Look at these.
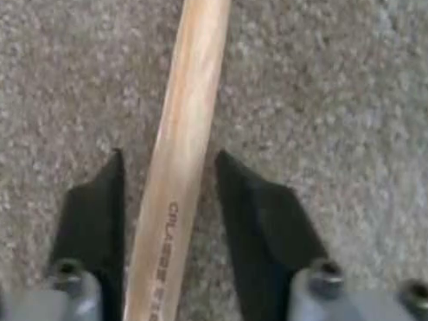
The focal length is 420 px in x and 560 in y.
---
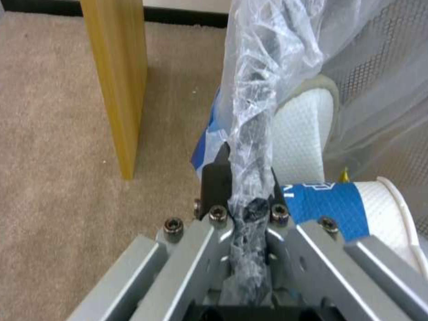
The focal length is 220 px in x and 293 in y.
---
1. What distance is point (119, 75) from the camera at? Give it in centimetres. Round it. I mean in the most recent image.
About 43 cm
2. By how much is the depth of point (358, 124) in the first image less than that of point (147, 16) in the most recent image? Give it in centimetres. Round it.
80 cm
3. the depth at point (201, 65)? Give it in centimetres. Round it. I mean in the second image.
About 84 cm
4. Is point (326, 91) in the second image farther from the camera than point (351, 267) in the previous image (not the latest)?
Yes
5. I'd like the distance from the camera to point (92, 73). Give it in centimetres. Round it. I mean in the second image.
About 76 cm
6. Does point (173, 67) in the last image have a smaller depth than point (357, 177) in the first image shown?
No
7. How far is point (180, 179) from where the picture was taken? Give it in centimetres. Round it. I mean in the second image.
About 58 cm
